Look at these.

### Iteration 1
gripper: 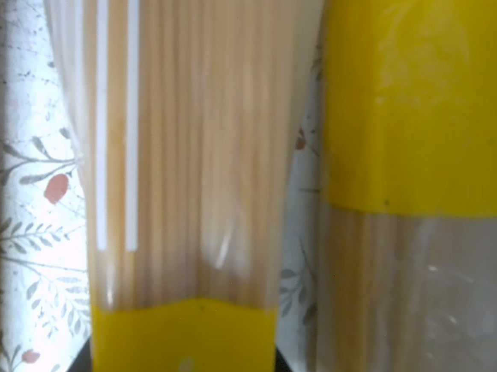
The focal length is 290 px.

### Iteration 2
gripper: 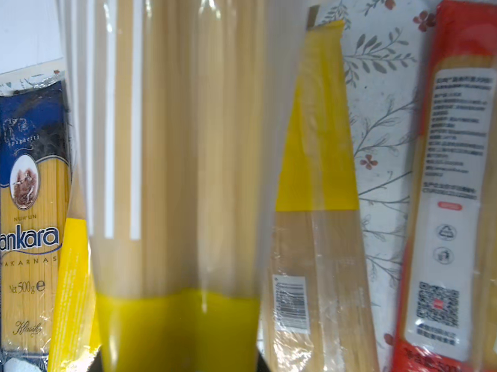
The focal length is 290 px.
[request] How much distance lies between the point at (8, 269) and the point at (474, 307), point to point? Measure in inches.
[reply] 15.4 inches

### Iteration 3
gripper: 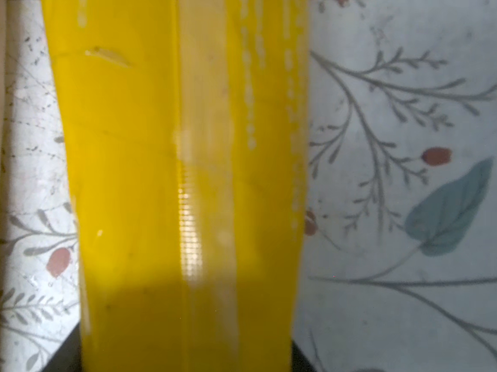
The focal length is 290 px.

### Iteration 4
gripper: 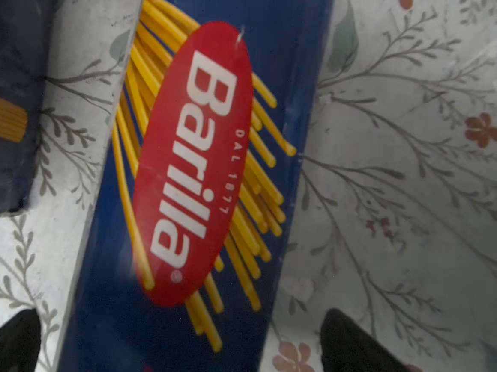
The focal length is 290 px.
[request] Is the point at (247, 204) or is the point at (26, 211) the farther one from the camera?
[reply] the point at (26, 211)
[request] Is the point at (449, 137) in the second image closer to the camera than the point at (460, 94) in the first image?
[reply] no
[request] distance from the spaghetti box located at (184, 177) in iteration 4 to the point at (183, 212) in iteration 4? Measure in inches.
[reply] 0.4 inches
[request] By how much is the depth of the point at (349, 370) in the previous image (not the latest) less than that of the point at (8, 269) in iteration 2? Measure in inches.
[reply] 5.8 inches
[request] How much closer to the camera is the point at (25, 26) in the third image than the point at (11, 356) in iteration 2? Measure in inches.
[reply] 6.7 inches
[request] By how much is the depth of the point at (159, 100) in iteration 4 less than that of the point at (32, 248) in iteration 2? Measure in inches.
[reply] 6.9 inches
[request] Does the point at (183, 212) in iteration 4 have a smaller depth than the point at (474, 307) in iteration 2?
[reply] yes
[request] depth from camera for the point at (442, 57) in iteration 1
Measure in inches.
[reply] 3.2 inches
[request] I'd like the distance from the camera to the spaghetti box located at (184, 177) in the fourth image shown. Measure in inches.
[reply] 3.1 inches
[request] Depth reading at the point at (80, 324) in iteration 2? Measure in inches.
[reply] 9.4 inches
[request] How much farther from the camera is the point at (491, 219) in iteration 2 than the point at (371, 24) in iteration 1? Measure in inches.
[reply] 6.3 inches
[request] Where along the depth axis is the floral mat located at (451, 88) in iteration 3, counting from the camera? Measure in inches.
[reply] 4.1 inches
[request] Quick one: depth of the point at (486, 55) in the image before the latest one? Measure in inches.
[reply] 4.1 inches
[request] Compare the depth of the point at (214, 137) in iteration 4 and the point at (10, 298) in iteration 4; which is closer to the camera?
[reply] the point at (214, 137) in iteration 4
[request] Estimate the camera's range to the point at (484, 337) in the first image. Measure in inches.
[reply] 3.6 inches
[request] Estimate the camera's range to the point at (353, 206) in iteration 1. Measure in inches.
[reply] 3.6 inches
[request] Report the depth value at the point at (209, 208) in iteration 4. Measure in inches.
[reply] 3.2 inches
